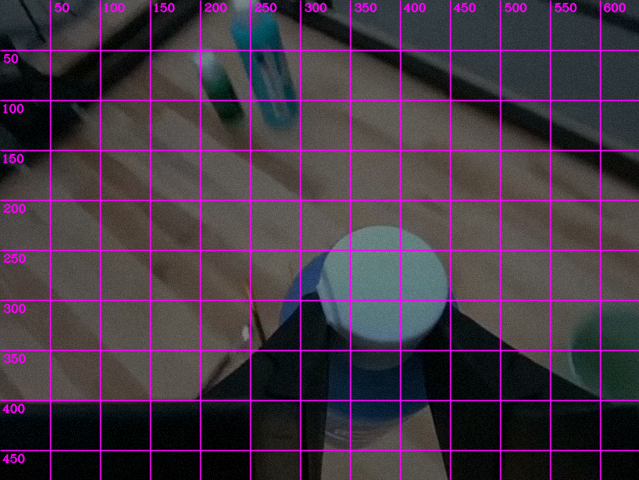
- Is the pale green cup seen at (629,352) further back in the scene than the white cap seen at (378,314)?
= Yes
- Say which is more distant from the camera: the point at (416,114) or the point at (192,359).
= point at (416,114)
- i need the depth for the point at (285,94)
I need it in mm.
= 527
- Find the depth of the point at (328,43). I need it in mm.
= 626
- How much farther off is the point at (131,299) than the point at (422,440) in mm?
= 109
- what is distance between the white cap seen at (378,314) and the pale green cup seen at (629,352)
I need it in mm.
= 343
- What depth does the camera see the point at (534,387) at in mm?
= 61
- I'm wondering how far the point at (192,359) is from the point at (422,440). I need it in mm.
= 241
